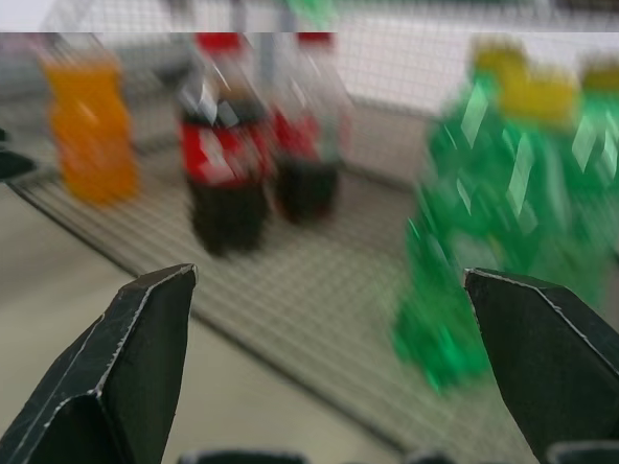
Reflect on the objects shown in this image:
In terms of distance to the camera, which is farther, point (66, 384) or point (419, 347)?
point (419, 347)

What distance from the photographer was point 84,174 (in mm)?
352

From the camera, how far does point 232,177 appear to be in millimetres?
291

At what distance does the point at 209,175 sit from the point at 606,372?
0.26 m

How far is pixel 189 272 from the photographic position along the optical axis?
9.6 centimetres

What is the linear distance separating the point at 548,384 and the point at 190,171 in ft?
0.87

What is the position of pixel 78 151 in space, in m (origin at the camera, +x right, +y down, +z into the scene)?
(-0.195, -0.069, 0.343)

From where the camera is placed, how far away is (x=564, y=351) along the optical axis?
0.07m

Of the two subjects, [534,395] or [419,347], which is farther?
[419,347]

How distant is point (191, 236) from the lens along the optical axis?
1.202ft

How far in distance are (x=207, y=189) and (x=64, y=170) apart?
0.506ft

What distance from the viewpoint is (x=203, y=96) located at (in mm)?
270

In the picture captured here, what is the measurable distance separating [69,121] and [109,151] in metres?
0.04

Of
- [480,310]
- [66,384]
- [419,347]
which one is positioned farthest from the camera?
[419,347]

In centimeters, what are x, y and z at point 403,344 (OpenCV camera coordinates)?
(5.6, 6.8, 25.0)

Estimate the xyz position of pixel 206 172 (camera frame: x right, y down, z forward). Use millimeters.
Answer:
(-72, -41, 289)

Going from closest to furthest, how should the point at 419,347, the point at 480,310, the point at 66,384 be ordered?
the point at 66,384 → the point at 480,310 → the point at 419,347

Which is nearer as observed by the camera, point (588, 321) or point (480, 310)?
point (588, 321)

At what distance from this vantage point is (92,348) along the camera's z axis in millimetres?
62

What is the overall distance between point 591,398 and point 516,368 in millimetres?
19

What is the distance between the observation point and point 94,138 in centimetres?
33.9

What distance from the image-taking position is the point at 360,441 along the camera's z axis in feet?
0.67

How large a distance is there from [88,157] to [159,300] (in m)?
0.32
